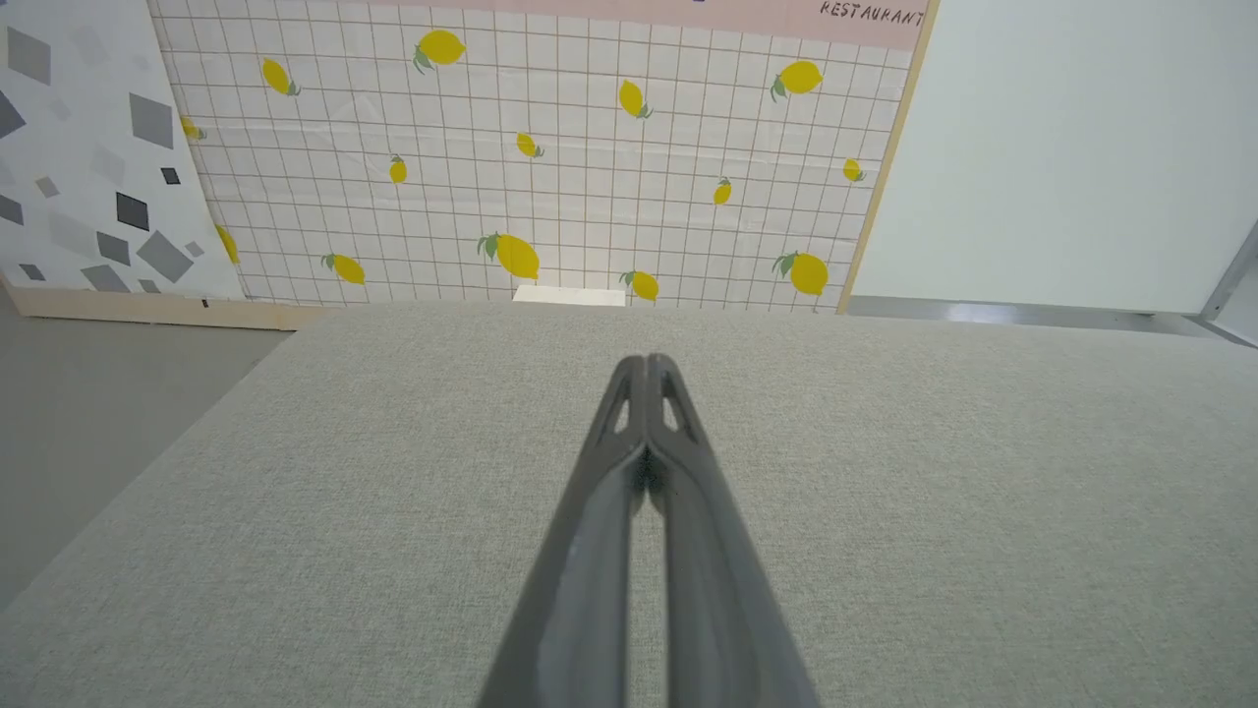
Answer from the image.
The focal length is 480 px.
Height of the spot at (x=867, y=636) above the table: 0mm.
